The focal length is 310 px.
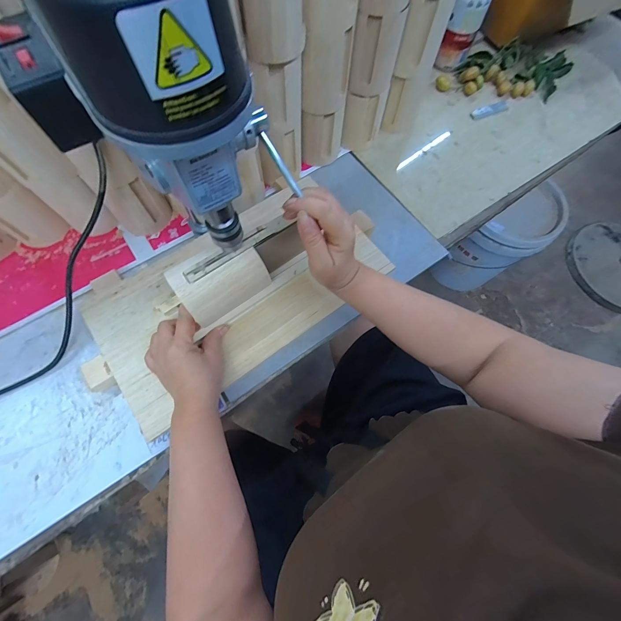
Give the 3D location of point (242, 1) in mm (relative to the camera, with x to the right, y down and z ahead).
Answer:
(-67, -305, 302)

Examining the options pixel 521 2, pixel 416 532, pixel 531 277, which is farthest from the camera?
pixel 531 277

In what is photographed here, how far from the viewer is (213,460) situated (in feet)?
0.98

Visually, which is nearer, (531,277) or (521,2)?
(521,2)

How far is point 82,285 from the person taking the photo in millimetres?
434

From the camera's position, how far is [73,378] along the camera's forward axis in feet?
1.33

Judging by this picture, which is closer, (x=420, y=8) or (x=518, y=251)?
(x=420, y=8)

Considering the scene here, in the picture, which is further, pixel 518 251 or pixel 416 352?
pixel 518 251

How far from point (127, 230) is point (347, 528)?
20.07 inches

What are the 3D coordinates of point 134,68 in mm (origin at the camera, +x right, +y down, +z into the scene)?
(-78, -108, 136)

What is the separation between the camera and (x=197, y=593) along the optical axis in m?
0.23

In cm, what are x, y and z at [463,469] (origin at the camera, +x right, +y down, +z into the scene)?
(10.1, 10.5, 20.2)

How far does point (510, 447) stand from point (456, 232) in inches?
15.85

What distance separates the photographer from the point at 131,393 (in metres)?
0.37

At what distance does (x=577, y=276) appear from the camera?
1.25 m

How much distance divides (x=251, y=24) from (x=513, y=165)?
1.581 ft

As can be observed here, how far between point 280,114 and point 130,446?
469mm

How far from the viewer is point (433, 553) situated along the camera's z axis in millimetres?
162

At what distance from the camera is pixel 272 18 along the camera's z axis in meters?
0.31

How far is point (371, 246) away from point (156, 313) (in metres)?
0.32

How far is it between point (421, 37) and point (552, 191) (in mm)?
743

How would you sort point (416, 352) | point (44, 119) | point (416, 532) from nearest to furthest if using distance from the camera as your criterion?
point (416, 532) → point (44, 119) → point (416, 352)

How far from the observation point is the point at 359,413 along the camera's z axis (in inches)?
19.03
